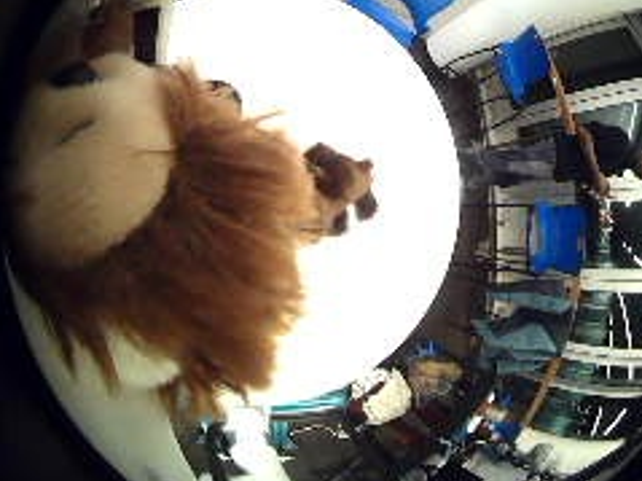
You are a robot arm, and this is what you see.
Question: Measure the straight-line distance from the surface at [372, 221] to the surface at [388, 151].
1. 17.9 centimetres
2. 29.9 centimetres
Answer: 1

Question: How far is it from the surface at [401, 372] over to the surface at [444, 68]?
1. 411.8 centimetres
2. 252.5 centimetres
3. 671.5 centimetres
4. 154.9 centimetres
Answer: 2

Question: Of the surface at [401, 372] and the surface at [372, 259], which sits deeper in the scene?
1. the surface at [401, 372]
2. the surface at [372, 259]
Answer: 1

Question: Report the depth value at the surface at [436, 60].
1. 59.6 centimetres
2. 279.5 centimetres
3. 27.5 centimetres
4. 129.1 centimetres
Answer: 4

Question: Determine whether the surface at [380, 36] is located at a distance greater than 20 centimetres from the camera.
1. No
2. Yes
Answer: 2

